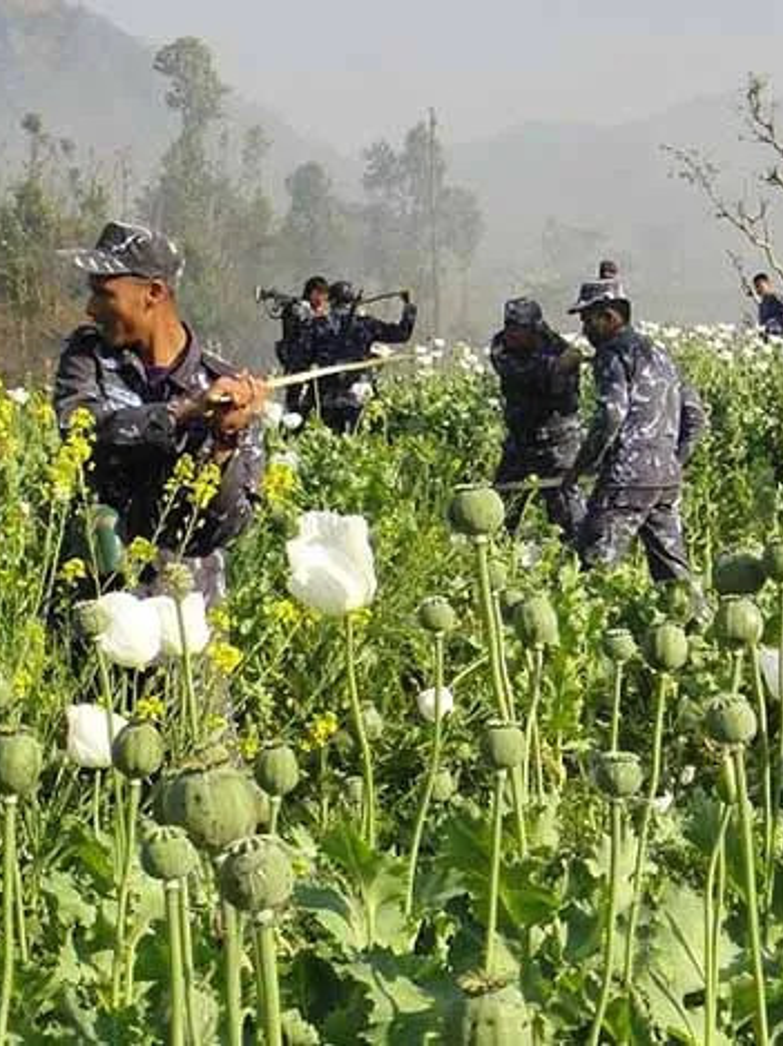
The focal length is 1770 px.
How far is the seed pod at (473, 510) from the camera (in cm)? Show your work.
Endpoints: (447, 510), (505, 510)
Physical span ≈ 5.8 cm
Apparent span = 505 - 447 = 58 px
Depth = focal length · physical span / apparent span = 1770 · 5.8 / 58 = 177.0 cm
